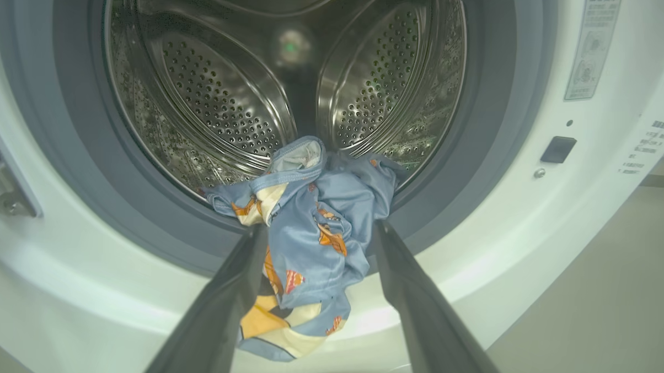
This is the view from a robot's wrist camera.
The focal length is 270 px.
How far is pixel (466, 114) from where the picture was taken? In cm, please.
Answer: 20
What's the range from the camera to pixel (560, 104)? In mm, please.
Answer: 174
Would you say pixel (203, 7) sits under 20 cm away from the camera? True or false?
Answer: false
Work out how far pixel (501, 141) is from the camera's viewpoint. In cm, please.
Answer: 18
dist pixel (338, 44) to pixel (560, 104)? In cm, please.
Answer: 34
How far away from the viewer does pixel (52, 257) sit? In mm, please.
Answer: 190
